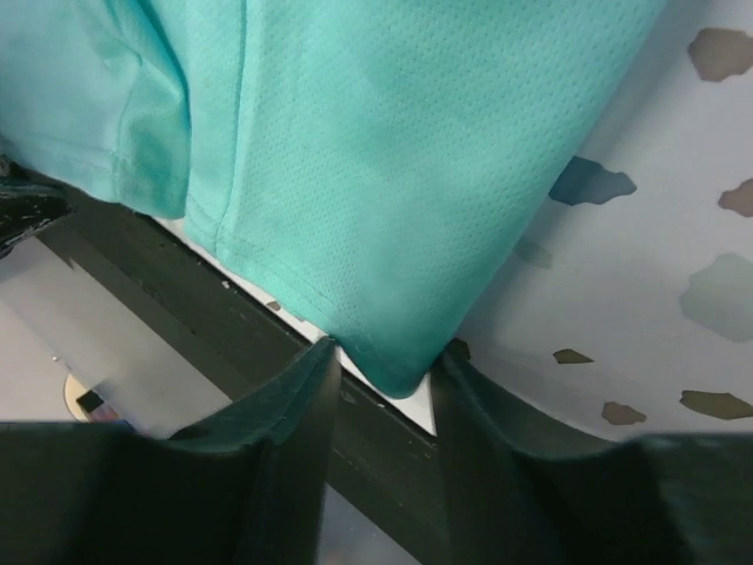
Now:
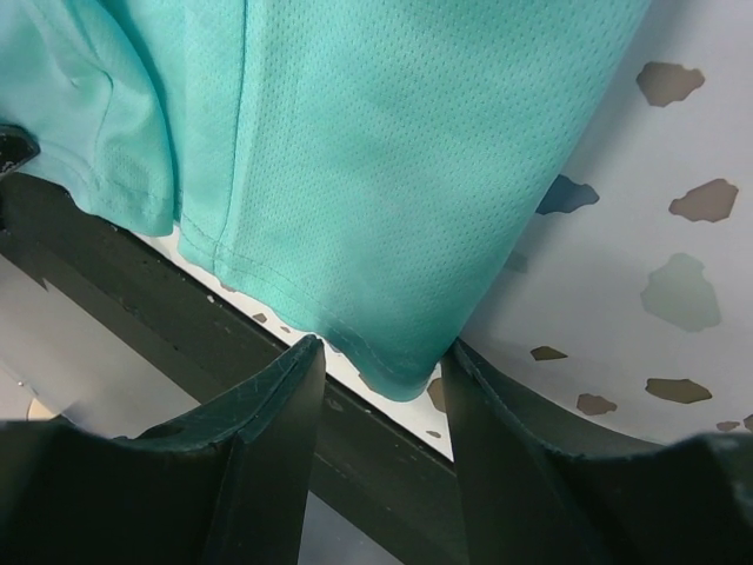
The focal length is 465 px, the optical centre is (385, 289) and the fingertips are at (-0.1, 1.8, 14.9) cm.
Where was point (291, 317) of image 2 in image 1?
[291, 306]
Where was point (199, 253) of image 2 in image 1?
[202, 235]
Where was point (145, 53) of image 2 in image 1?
[158, 25]
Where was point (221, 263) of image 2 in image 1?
[223, 246]
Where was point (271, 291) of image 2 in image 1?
[272, 278]
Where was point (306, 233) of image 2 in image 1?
[307, 221]
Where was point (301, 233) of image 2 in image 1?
[302, 220]
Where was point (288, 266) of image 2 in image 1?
[289, 254]
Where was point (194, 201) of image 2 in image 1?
[199, 181]
